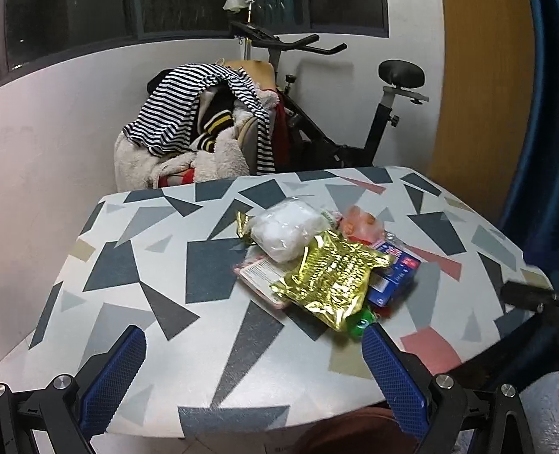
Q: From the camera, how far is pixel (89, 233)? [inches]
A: approximately 19.1 inches
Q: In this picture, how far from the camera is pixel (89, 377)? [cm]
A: approximately 6.1 centimeters
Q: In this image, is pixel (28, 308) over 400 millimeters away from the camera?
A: yes
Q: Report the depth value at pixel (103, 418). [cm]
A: approximately 5.7 centimeters
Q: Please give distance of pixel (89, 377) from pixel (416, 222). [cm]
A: approximately 58.2 centimeters
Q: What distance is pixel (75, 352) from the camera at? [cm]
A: approximately 25.6 centimeters
